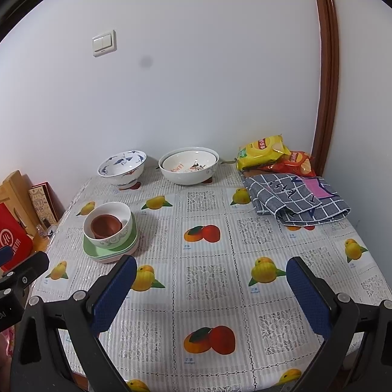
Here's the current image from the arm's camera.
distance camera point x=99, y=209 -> It's roughly 41.4 cm from the lens.
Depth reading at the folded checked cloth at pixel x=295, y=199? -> Approximately 44.4 cm.
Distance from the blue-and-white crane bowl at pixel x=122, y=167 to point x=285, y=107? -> I get 65.1 cm.
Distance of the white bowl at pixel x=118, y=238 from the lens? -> It's 35.1 cm away.
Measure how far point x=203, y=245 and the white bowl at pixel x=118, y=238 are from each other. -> I get 18.3 cm.
